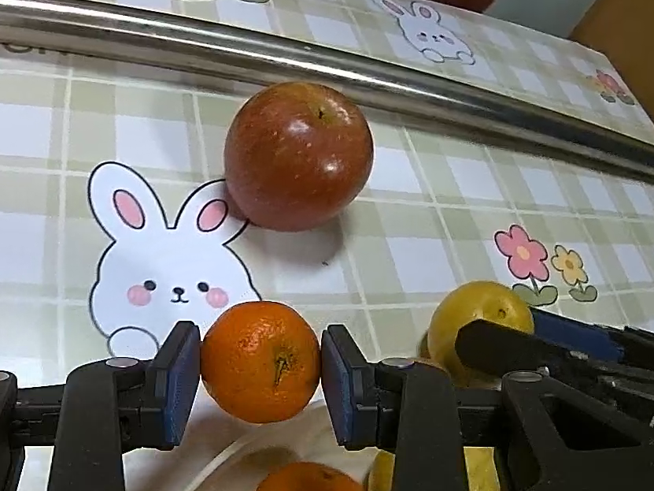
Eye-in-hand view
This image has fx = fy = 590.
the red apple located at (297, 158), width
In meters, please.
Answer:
0.060 meters
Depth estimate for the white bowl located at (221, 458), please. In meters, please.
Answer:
0.158 meters
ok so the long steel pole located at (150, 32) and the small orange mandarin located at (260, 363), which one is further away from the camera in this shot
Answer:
The long steel pole
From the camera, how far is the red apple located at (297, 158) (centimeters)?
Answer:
22.1 centimeters
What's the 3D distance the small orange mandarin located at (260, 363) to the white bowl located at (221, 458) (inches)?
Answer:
1.9 inches
